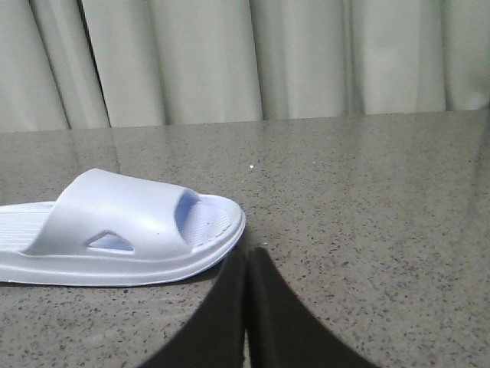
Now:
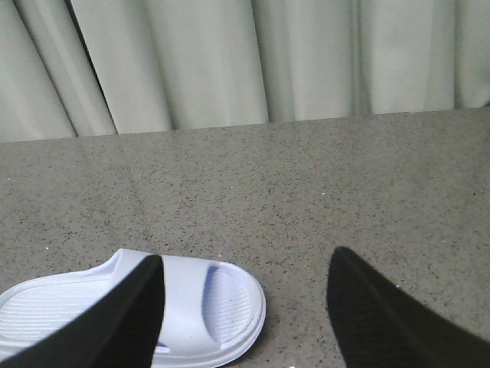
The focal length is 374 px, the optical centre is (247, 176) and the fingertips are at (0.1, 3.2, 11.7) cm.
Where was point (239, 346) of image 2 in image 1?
[212, 252]
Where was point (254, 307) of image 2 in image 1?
[233, 217]
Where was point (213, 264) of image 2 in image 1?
[193, 194]
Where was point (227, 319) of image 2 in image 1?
[202, 236]
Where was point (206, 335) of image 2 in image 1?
[176, 234]
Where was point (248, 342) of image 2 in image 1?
[223, 248]
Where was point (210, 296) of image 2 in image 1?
[187, 223]
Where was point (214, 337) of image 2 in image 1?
[186, 241]
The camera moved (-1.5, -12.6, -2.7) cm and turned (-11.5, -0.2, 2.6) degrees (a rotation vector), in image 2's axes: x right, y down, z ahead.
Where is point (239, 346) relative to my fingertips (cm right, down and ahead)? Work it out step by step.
In image 1: (212, 252)
Lens distortion: small
With the camera's turn undone = (212, 252) rotated by (11.5, 0.2, -2.6) degrees = (216, 177)
Shift in y = 177 - 346 = -169 px
Pixels from centre = 177 - 176 = 1 px
Depth = (focal length × move down - pixels from centre × move ahead) / shift = (374 × (-12.6) - 1 × (-2.7)) / (-169) = (-4712.4 - (-2.7)) / (-169) = -4709.7 / (-169) = 27.9 cm
Right of the camera = (x - centre x) × depth / focal length = (239 - 247) × 27.9 / 374 = -0.6 cm
Down from the camera = (y - centre y) × depth / focal length = (346 - 176) × 27.9 / 374 = 12.7 cm
From the fingertips = (right, down, depth) - fingertips = (-0.6, 12.7, 27.9) - (0.1, 3.2, 11.7) = (-0.7, 9.5, 16.2) cm
Would the fingertips close on that exact spot? no
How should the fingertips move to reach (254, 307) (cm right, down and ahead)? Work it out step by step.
In image 1: (233, 217)
Lens distortion: small
With the camera's turn undone = (233, 217) rotated by (11.5, 0.2, -2.6) degrees = (235, 142)
Shift in y = 142 - 307 = -165 px
Pixels from centre = 142 - 176 = -34 px
Depth = (focal length × move down - pixels from centre × move ahead) / shift = (374 × (-12.6) - (-34) × (-2.7)) / (-165) = (-4712.4 - 91.8) / (-165) = -4804.2 / (-165) = 29.1 cm
Right of the camera = (x - centre x) × depth / focal length = (254 - 247) × 29.1 / 374 = 0.5 cm
Down from the camera = (y - centre y) × depth / focal length = (307 - 176) × 29.1 / 374 = 10.2 cm
From the fingertips = (right, down, depth) - fingertips = (0.5, 10.2, 29.1) - (0.1, 3.2, 11.7) = (0.4, 7.0, 17.4) cm
Would the fingertips close on that exact spot? no
